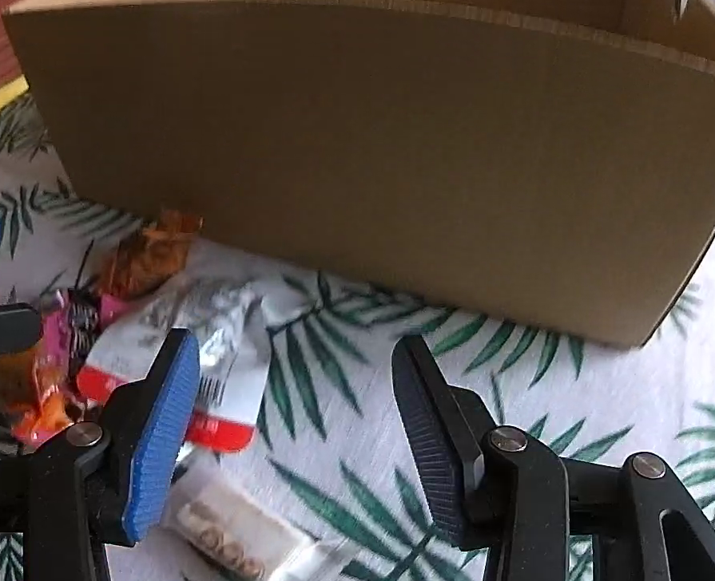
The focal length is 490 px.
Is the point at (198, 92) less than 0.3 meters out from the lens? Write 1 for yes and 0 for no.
1
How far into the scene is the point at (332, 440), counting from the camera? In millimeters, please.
167 millimeters or so.
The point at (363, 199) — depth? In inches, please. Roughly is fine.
Roughly 7 inches.
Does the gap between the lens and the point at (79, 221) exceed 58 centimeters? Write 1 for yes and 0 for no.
0
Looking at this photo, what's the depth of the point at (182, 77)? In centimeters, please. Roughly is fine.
Roughly 15 centimeters.
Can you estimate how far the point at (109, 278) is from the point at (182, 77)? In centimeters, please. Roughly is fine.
About 10 centimeters apart.
